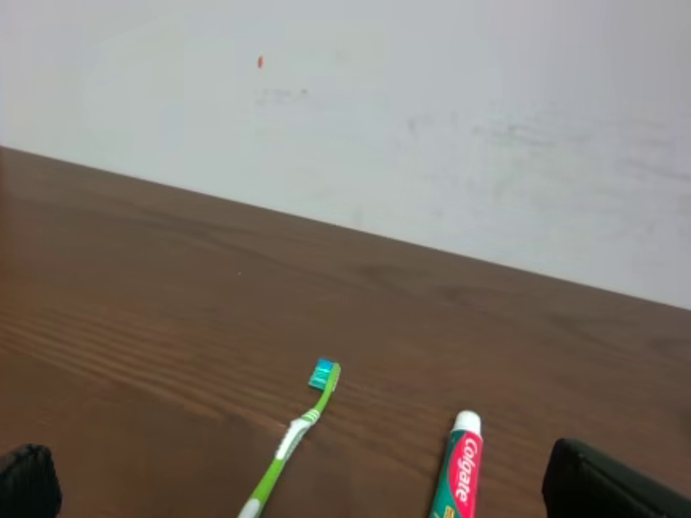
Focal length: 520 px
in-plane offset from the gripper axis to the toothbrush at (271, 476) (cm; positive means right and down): [-1.0, 15.5]
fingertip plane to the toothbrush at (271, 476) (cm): 14.6
